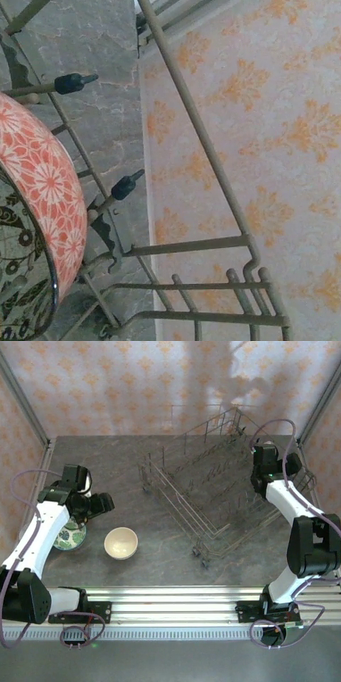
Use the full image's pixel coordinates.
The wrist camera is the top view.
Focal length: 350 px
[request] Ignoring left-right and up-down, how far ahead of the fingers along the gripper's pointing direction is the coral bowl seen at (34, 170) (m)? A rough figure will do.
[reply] 0.03 m.
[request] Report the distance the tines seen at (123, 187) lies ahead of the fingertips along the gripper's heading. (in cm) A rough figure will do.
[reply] 9 cm.
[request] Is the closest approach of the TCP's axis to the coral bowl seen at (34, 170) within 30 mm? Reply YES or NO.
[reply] NO.
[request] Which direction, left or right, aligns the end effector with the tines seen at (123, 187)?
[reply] Left.
